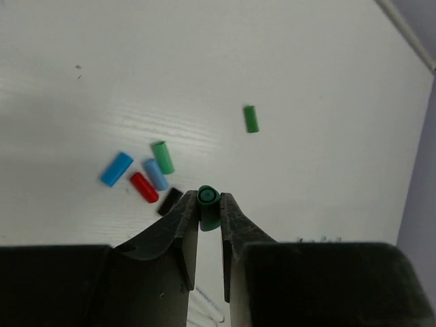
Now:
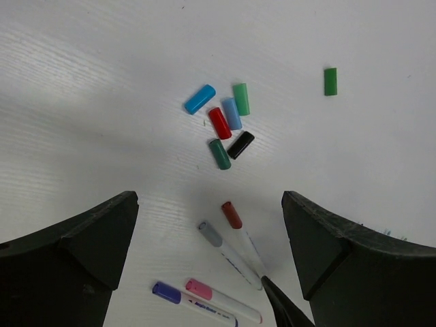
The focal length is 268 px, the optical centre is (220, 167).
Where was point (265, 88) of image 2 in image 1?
[186, 141]
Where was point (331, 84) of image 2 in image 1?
[252, 122]
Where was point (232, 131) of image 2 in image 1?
[159, 192]
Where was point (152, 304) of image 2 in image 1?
out of view
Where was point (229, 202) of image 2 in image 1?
hidden
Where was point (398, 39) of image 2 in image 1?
[306, 67]
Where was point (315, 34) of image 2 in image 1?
[228, 77]
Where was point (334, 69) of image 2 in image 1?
[253, 107]
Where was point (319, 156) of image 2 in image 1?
[252, 190]
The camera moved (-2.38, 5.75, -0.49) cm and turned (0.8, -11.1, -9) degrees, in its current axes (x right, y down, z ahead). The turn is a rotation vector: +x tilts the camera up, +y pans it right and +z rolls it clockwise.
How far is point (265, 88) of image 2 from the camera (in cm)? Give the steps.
Match in image 1: (186, 141)
Lens distortion: small
Corrected for the turn = (186, 141) rotated by (-0.8, 11.1, 9) degrees = (242, 144)
Shift in y = 144 - 88 = 56 px
Pixels from centre = 144 - 167 = -23 px
Depth = (focal length * move down - pixels from centre * move ahead) / shift = (268 * 5.75 - (-23) * (-0.49)) / 56 = (1541 - 11.27) / 56 = 1529.73 / 56 = 27.3 cm
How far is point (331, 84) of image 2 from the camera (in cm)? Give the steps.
Match in image 1: (252, 122)
Lens distortion: small
Corrected for the turn = (252, 122) rotated by (-0.8, 11.1, 9) degrees = (313, 134)
Shift in y = 134 - 84 = 50 px
Pixels from centre = 134 - 167 = -33 px
Depth = (focal length * move down - pixels from centre * move ahead) / shift = (268 * 5.75 - (-33) * (-0.49)) / 50 = (1541 - 16.17) / 50 = 1524.83 / 50 = 30.5 cm
